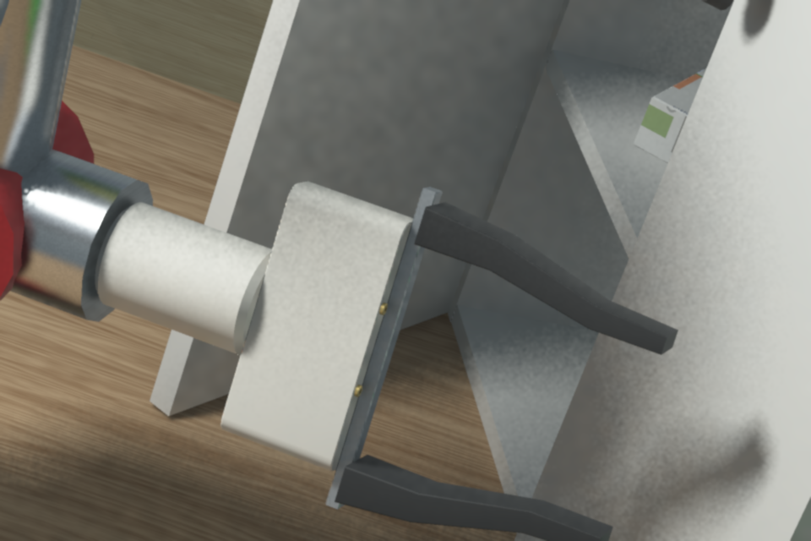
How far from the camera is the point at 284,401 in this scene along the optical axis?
971 millimetres

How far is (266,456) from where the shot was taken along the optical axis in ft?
4.081

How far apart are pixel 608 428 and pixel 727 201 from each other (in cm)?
13.6

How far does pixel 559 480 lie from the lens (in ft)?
3.831

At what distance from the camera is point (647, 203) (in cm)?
120.7

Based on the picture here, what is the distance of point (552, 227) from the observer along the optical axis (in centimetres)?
139.5

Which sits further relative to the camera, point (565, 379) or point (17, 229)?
point (565, 379)

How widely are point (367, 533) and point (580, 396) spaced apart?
0.438 feet

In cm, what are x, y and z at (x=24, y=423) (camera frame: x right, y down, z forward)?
(-18.5, 7.4, 120.4)

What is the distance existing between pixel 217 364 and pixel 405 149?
0.148 m

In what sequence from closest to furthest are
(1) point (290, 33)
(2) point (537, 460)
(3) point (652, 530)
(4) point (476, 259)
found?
(4) point (476, 259) → (3) point (652, 530) → (1) point (290, 33) → (2) point (537, 460)

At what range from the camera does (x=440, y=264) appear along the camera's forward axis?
138.1cm

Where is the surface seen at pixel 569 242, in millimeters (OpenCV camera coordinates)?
(93, -16, 1402)

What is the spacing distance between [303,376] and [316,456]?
3.2 centimetres

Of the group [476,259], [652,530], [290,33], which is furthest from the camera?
[290,33]

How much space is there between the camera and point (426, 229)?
37.25 inches

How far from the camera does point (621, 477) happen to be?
109.6 cm

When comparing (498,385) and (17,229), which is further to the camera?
(498,385)

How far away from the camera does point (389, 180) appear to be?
1286mm

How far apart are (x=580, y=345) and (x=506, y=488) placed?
161 millimetres

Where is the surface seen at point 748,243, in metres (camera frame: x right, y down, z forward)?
(0.140, -0.011, 1.013)

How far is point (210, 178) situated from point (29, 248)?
1.649ft
